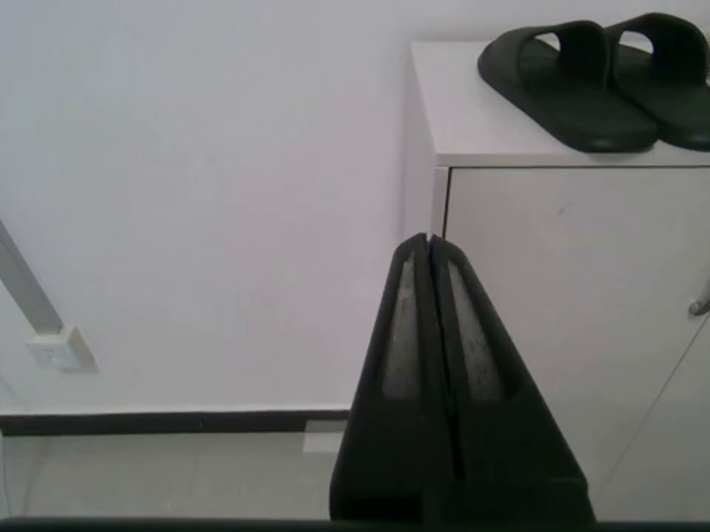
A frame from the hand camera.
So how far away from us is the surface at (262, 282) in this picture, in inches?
The depth is 27.2 in.

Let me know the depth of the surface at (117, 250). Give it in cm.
Around 65.8 cm.

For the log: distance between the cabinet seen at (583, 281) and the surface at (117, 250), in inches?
They're about 22.9 in apart.

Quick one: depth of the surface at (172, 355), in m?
It's 0.790 m away.

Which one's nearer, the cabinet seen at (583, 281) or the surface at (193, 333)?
The cabinet seen at (583, 281) is closer to the camera.

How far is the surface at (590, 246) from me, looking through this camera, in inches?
It's about 12.8 in away.

